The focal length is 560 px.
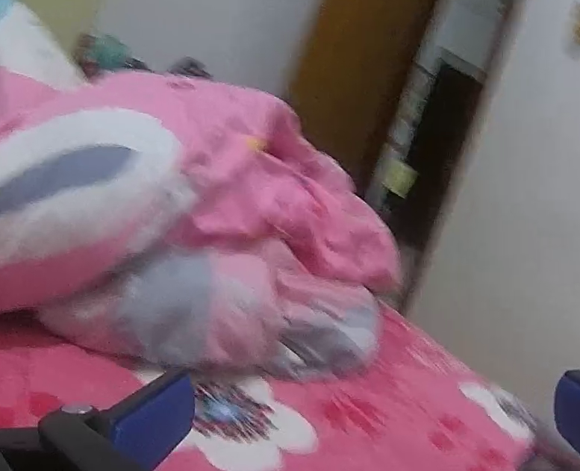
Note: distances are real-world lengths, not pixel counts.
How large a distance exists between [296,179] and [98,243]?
0.54 metres

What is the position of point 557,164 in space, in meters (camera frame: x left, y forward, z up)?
(-0.881, 1.685, 0.242)

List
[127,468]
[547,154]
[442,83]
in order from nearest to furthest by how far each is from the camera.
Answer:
[127,468] → [547,154] → [442,83]

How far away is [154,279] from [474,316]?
56.55 inches

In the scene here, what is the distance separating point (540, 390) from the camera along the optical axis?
156.8 centimetres

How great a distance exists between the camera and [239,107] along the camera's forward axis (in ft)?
3.22

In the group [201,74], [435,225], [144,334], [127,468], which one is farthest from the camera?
[201,74]

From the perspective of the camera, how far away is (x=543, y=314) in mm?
1618

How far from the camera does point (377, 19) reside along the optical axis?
2.38m

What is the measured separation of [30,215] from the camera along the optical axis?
0.60 metres

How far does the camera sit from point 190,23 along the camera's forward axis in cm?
238.8

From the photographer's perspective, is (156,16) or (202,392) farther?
(156,16)

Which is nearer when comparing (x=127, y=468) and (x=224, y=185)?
(x=127, y=468)

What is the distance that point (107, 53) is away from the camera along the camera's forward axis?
2286mm

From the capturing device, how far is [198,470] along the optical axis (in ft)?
1.80

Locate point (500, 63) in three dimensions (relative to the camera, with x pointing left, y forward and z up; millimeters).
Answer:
(-815, 2019, 692)

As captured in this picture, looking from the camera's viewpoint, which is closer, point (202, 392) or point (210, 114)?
point (202, 392)

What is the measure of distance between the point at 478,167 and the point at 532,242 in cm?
42.2

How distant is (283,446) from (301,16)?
2.29 metres

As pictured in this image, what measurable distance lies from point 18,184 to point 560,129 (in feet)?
5.53

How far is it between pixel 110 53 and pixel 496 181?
1714 millimetres

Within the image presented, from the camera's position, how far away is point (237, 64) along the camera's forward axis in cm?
251.8

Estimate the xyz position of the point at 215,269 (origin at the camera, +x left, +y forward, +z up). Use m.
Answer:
(0.103, 0.761, -0.045)
